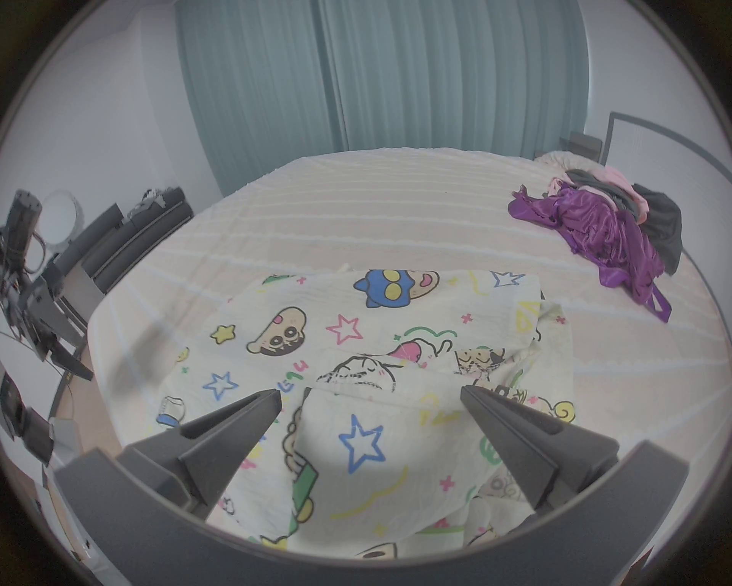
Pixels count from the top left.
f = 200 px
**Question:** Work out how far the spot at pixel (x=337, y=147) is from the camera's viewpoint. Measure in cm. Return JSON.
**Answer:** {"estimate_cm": 126.1}

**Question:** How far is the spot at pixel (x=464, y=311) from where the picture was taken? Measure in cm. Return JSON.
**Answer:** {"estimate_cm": 13.6}

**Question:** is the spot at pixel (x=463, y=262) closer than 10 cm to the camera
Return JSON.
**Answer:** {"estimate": false}

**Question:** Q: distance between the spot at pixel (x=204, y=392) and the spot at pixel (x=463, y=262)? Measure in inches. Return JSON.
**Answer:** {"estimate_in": 11.2}

